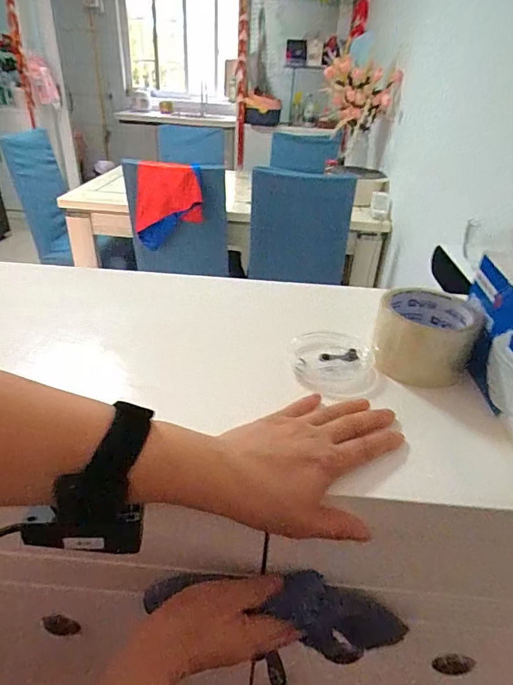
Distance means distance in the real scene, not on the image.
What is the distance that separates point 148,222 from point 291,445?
1244 millimetres

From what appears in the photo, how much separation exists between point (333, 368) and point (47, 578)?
0.317 meters

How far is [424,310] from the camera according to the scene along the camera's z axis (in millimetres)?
435

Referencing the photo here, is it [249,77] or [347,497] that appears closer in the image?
[347,497]

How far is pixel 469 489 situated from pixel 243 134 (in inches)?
92.37

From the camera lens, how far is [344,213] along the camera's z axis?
59.61 inches

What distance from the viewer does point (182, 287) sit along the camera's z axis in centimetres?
56.9

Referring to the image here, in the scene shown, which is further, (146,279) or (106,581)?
(146,279)

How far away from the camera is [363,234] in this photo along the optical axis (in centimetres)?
158.7

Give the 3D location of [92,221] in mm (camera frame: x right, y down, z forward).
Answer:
(-585, -430, 1528)

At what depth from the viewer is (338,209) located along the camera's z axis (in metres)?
1.497

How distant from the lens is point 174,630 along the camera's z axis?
290 mm

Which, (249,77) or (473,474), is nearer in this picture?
(473,474)

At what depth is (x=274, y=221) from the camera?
151.7cm

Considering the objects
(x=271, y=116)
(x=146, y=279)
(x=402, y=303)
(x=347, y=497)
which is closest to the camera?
(x=347, y=497)

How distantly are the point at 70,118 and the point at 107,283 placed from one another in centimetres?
190.4

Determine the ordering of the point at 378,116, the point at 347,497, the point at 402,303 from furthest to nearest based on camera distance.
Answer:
1. the point at 378,116
2. the point at 402,303
3. the point at 347,497

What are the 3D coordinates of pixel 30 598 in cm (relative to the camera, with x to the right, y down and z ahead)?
(-21.0, 23.8, 39.9)

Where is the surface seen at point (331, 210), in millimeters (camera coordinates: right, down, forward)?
(262, -462, 1498)

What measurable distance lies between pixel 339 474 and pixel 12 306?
0.515 meters

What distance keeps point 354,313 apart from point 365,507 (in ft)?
1.112

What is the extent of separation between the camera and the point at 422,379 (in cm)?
39.8

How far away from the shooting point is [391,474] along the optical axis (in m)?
0.307
